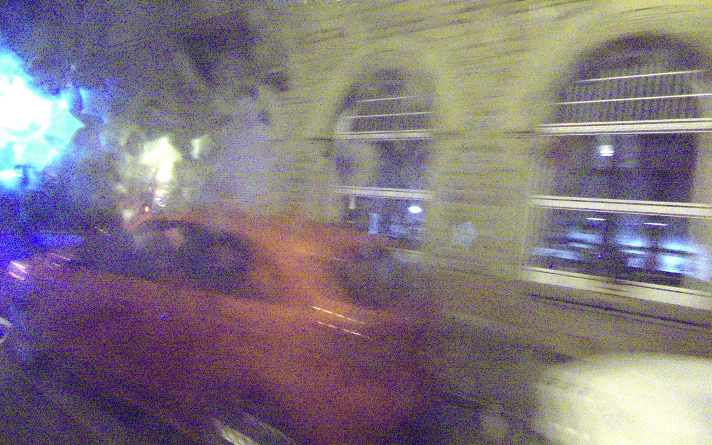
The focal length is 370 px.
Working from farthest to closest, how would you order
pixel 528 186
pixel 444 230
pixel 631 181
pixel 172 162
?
pixel 631 181
pixel 172 162
pixel 444 230
pixel 528 186

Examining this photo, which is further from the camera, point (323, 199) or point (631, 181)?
point (631, 181)

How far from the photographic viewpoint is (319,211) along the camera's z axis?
21.3ft

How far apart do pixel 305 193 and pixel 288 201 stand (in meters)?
0.41

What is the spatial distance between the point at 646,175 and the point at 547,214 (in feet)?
35.5

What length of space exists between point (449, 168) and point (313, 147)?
2.56 meters

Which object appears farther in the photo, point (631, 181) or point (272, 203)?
point (631, 181)

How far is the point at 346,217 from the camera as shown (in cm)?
680

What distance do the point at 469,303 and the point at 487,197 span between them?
141 centimetres

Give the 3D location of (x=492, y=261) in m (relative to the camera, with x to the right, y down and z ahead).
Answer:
(1.81, 0.38, 4.90)

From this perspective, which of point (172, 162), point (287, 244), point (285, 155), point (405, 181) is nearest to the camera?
point (287, 244)

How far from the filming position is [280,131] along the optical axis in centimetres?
695

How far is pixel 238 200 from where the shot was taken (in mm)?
7891

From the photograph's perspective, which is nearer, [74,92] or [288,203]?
[288,203]

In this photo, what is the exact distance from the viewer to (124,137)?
9.92 meters

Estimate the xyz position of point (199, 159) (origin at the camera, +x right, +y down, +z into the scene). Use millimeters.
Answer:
(-3533, -1579, 8193)

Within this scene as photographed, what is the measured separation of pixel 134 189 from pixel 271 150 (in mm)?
5311

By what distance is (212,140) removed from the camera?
322 inches

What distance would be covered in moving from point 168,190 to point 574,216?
8363 mm

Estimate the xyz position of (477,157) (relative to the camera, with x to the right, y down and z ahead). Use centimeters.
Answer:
(165, -100, 505)

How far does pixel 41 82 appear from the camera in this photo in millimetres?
12974

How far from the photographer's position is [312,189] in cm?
653

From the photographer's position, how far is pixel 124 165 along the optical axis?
9.88 meters
